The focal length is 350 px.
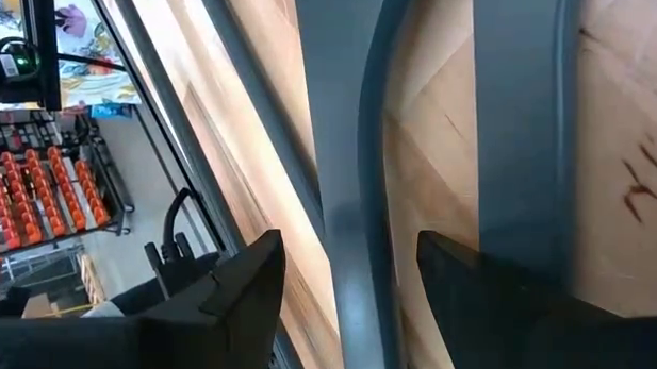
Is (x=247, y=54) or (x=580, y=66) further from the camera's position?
(x=247, y=54)

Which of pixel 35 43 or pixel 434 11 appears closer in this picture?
pixel 434 11

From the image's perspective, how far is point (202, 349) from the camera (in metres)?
0.05

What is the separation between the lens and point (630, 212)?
0.07m

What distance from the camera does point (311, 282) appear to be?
162mm

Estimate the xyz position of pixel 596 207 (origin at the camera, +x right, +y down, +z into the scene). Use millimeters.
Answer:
(56, 5, 72)

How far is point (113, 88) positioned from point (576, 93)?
2.83 metres

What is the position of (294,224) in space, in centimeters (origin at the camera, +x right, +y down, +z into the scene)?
(-1.6, 1.9, 16.1)

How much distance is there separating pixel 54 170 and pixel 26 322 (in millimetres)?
3786

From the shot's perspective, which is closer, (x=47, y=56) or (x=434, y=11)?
(x=434, y=11)

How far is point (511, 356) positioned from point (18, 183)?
12.505ft

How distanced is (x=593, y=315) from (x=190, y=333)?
0.07 meters

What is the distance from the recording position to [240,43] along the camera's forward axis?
0.15 metres

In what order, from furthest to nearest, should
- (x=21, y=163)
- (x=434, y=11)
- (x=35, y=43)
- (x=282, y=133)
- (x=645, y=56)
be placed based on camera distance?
(x=21, y=163) → (x=35, y=43) → (x=282, y=133) → (x=434, y=11) → (x=645, y=56)

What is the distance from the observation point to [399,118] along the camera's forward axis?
10.7cm

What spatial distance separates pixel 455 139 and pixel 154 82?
20.2 cm

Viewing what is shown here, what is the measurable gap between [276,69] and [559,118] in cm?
10.8

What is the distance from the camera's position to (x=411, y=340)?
0.13 meters

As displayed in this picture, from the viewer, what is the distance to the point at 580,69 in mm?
68

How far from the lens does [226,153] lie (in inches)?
7.57

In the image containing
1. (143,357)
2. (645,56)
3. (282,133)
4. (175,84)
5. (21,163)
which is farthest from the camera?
(21,163)

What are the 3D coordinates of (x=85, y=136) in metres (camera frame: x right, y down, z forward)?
(-2.298, -0.454, 3.199)

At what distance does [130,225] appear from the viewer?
3120mm
